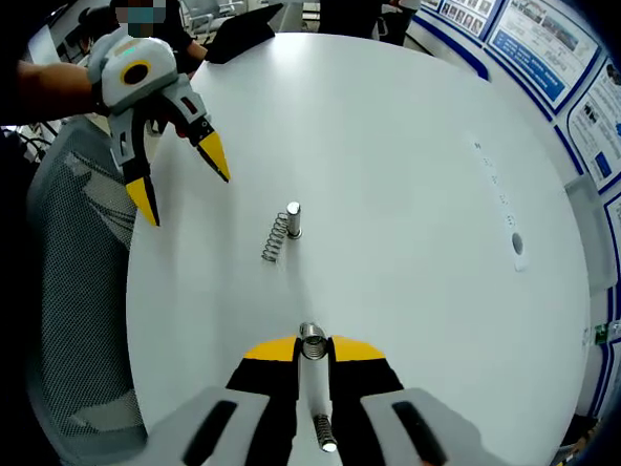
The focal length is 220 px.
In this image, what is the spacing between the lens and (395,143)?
0.299m

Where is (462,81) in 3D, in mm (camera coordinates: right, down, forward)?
(485, -490, 458)

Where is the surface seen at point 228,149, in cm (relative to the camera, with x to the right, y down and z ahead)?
(-11.3, -11.4, 27.3)

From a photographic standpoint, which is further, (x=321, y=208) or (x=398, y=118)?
(x=398, y=118)

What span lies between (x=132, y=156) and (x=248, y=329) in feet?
0.653

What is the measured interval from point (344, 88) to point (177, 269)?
1.291 feet

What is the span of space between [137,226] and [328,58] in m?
0.506

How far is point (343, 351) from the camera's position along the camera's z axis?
0.087m

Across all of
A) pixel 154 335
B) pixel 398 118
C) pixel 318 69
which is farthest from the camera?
pixel 318 69

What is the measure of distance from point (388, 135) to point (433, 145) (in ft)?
0.282

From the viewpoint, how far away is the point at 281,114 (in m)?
0.303

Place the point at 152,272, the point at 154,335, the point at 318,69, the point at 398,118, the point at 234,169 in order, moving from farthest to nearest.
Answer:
1. the point at 318,69
2. the point at 398,118
3. the point at 234,169
4. the point at 152,272
5. the point at 154,335

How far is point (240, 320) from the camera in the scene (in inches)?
7.89

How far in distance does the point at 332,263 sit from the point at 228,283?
0.360 feet

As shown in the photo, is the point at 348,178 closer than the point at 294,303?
No

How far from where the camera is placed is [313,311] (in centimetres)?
21.0

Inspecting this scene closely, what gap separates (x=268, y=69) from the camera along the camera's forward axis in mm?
359

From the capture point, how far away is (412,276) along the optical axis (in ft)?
0.750

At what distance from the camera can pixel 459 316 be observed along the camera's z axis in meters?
0.214

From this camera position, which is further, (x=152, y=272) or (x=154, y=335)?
(x=152, y=272)

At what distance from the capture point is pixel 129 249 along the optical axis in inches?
9.26

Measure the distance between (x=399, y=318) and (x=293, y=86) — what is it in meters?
0.397

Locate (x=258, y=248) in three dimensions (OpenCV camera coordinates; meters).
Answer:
(-0.055, 0.016, 0.228)
